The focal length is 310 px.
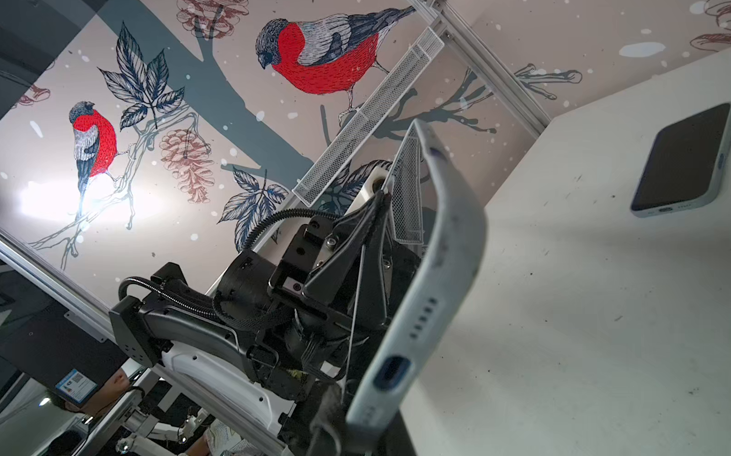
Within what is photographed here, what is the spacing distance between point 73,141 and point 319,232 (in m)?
0.779

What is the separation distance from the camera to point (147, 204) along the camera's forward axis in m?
0.710

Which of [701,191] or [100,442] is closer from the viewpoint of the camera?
[701,191]

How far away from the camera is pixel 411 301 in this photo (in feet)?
0.202

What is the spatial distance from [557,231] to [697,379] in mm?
264

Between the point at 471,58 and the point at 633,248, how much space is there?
0.604m

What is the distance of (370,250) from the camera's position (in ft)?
0.617

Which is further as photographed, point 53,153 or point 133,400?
point 133,400

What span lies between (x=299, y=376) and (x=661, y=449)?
0.974 ft

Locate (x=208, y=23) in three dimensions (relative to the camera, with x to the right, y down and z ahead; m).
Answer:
(-0.362, -0.442, 0.712)

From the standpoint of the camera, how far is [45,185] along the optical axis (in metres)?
0.676

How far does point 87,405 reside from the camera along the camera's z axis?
0.734 metres

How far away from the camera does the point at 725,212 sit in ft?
0.981

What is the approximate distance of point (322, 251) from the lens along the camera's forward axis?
0.232m

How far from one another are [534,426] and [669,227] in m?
0.245

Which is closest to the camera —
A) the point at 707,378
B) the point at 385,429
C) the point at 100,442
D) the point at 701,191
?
the point at 385,429

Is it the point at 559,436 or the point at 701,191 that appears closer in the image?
the point at 559,436

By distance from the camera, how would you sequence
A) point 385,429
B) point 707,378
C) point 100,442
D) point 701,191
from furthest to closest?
point 100,442, point 701,191, point 707,378, point 385,429

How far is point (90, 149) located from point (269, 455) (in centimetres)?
78.2

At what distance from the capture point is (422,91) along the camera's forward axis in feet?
2.583

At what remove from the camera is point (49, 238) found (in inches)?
26.82

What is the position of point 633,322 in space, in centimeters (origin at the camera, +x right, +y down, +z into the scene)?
(25.7, 8.5, 29.8)

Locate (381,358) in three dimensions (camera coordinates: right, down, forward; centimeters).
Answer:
(0.3, 2.7, 6.7)
